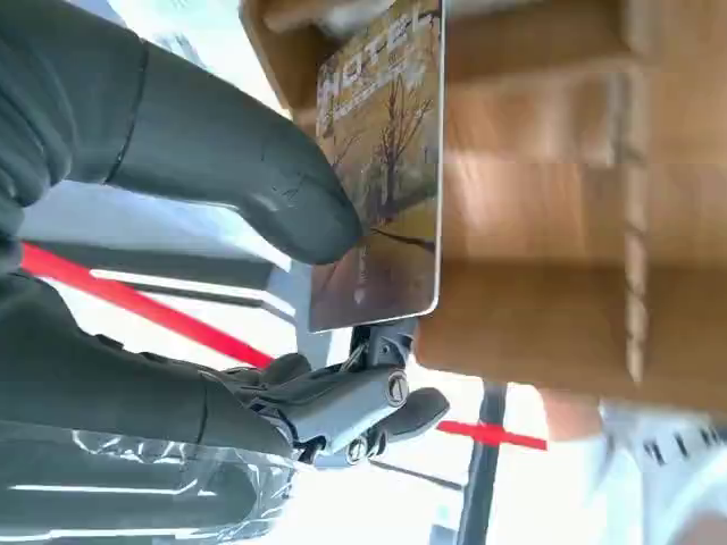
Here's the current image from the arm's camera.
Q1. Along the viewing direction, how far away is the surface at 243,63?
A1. approx. 0.213 meters

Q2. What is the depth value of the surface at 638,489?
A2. approx. 0.781 meters

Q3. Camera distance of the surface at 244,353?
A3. approx. 1.149 meters

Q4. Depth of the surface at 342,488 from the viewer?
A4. approx. 3.683 meters

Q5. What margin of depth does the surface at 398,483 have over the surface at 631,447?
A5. approx. 2.844 meters

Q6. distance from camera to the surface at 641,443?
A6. approx. 0.814 meters

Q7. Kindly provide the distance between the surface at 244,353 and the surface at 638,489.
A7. approx. 0.824 meters

